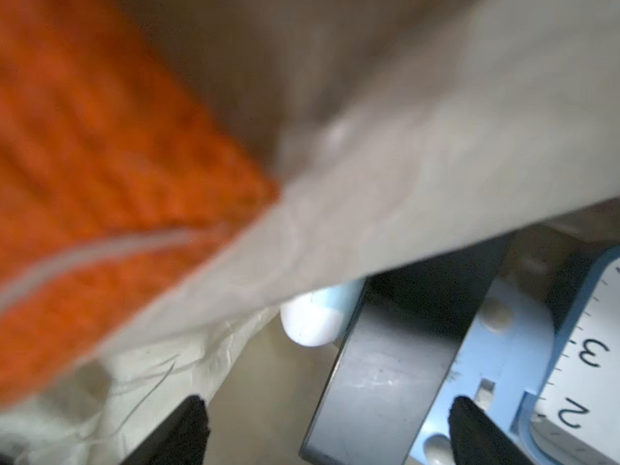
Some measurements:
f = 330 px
Prompt: Straight-line distance, the spot at <316, 443> to the spot at <550, 429>? [m] Round it.
Response: approximately 0.10m

Prompt: How far does the spot at <511, 413> lie from the point of view of this shot? [m] Round it.
Response: approximately 0.13m

Prompt: What's the depth of the spot at <617, 366> in this frame? [m] Round it.
Response: approximately 0.12m

Prompt: what depth is the spot at <462, 304> at
[m] Round it.
Response: approximately 0.12m

Prompt: What depth would a depth sensor at the camera report for the spot at <596, 388>? [m] Round it.
Response: approximately 0.12m

Prompt: The spot at <594, 297> — depth? [m] Round it.
Response: approximately 0.12m

Prompt: What is the true 3D distance from the spot at <596, 388> to the spot at <594, 297>? [m] Round it.
Response: approximately 0.03m

Prompt: Distance of the spot at <550, 429> from the lens? [m] Round it.
Response: approximately 0.13m

